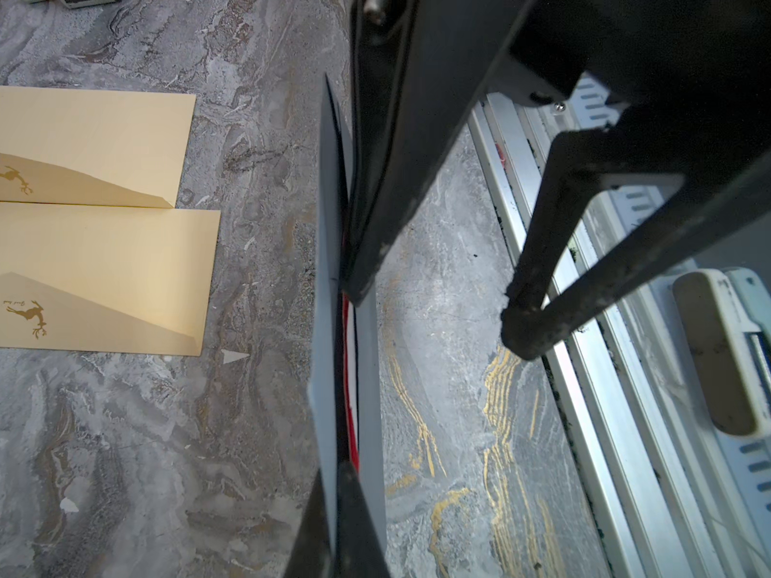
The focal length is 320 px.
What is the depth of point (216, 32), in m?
0.314
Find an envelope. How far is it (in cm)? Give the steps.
Location: (80, 278)
Edges: (51, 348), (58, 205)
Size in pixels = √((58 − 51)² + (348 − 205)²) = 143 px
Physical size ≈ 10.9 cm
Depth = focal length × physical size ÷ size in pixels = 320 × 10.9 ÷ 143 = 24.4 cm
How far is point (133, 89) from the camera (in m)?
0.294
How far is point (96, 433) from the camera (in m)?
0.217
